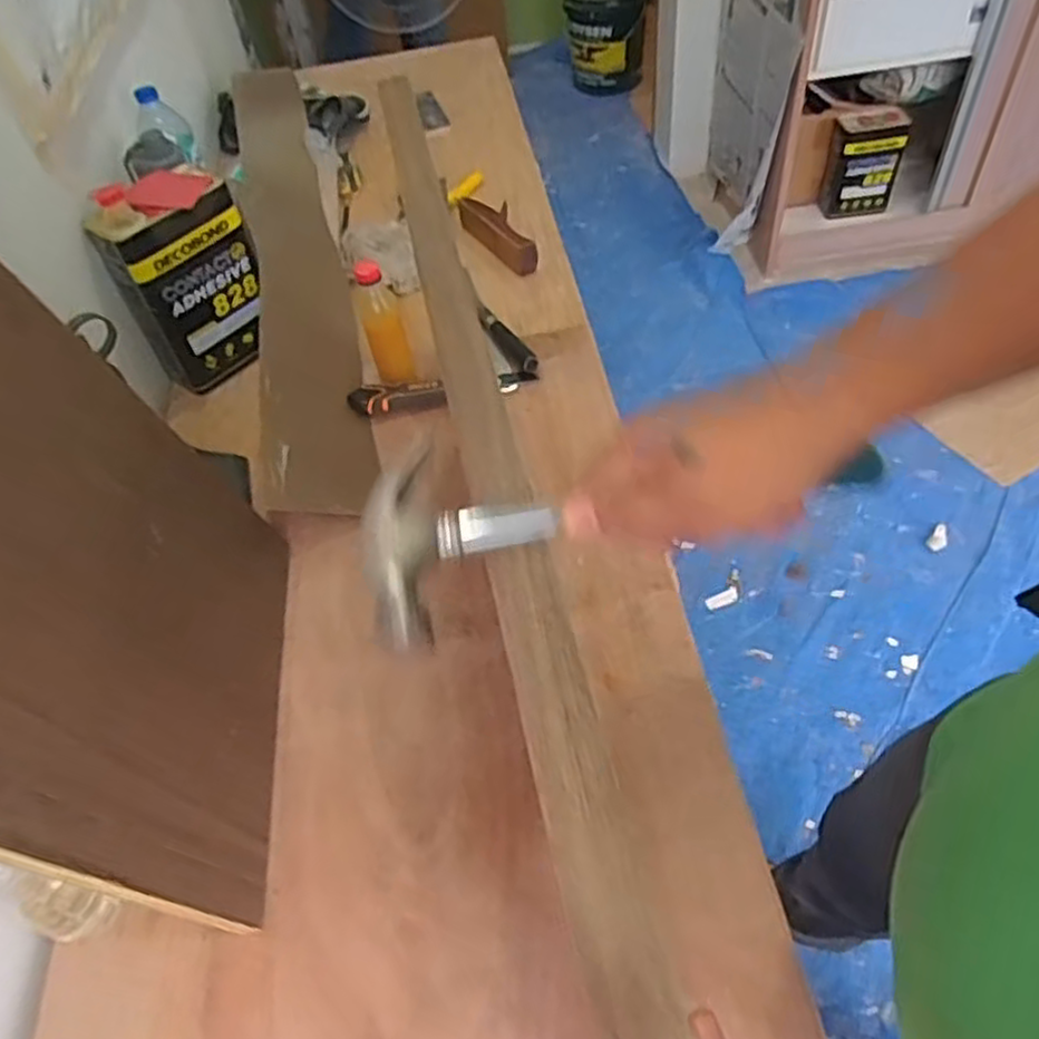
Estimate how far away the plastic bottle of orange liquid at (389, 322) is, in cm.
98.8
